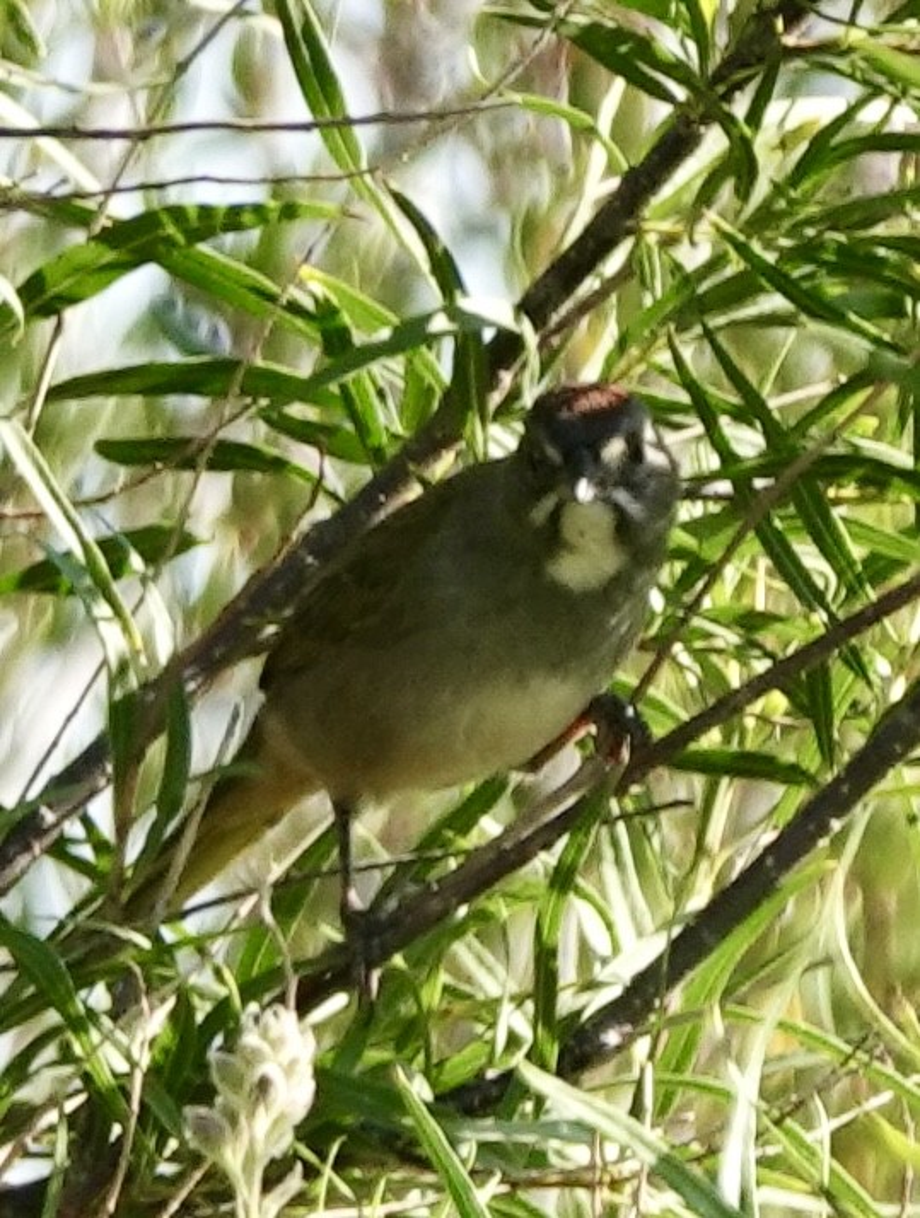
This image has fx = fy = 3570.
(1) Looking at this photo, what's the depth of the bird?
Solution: 0.790 m
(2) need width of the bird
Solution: 0.062 m
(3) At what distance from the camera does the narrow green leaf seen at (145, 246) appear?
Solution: 0.664 m
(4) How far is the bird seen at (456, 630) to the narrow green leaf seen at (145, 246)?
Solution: 0.156 m
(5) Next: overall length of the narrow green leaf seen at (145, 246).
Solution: 0.060 m
